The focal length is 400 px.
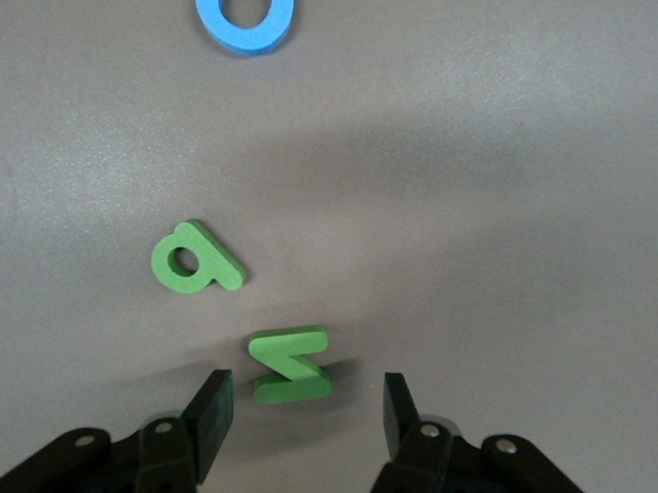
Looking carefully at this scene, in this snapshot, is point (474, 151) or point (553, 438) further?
point (553, 438)

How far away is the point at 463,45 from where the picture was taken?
151 millimetres

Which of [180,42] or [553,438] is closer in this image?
[180,42]

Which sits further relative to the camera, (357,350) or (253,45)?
(357,350)

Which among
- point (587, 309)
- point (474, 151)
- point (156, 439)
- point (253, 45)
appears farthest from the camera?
point (587, 309)

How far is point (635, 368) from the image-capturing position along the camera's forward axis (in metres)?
0.190

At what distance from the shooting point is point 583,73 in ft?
0.521

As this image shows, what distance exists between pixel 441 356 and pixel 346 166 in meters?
0.093

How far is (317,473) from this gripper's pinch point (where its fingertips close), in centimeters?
4.4

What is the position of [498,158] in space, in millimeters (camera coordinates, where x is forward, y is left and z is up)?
(162, -68, 38)

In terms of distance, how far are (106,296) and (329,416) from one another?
10.6cm

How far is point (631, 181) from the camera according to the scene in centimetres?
17.1

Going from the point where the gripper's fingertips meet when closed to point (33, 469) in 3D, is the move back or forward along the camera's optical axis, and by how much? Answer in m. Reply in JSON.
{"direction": "back", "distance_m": 0.071}

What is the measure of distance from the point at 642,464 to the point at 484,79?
207mm

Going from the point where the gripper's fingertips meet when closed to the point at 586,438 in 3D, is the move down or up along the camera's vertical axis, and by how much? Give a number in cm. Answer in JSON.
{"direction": "down", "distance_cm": 3.0}

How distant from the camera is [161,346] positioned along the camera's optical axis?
0.162 m

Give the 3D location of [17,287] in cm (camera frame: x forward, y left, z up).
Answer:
(15.1, 12.0, -1.4)

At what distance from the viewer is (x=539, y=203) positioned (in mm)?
168

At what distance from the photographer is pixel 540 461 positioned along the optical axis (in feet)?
0.323

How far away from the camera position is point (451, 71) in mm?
153

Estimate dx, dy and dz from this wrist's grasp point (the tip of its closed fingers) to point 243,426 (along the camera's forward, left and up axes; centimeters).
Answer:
(0.9, 2.9, -1.5)

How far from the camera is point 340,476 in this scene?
18.3 centimetres

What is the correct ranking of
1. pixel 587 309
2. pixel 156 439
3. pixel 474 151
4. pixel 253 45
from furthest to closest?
1. pixel 587 309
2. pixel 474 151
3. pixel 253 45
4. pixel 156 439

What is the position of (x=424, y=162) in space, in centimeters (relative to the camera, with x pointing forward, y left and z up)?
(15.9, -3.7, 3.5)

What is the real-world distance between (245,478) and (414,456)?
0.111 meters

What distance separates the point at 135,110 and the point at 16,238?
6.6cm

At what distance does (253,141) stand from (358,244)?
0.057 metres
